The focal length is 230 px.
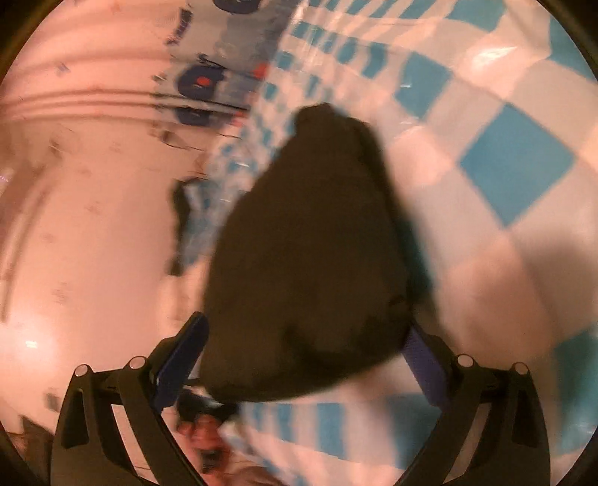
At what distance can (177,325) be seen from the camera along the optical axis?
0.565 meters

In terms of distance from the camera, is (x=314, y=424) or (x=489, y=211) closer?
(x=489, y=211)

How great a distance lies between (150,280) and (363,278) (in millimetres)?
1095

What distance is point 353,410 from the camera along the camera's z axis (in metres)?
0.137

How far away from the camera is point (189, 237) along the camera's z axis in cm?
78.5

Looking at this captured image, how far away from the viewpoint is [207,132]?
1.068 metres

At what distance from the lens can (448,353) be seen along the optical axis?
0.071 metres

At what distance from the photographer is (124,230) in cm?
94.8

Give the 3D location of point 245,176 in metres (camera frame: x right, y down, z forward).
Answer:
(-0.185, -0.248, 0.732)

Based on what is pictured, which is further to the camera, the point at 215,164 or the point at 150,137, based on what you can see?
the point at 150,137

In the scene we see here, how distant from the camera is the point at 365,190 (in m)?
0.143

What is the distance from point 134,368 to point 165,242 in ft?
3.870

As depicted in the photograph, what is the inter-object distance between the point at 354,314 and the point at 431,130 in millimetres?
126

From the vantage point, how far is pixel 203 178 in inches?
33.25

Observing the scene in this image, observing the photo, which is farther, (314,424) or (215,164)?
(215,164)

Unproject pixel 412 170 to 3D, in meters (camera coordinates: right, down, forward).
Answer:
(0.073, -0.052, 0.132)

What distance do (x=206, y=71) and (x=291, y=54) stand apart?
0.528 meters

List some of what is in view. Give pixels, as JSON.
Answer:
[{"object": "glossy plastic sheet", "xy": [515, 164]}]
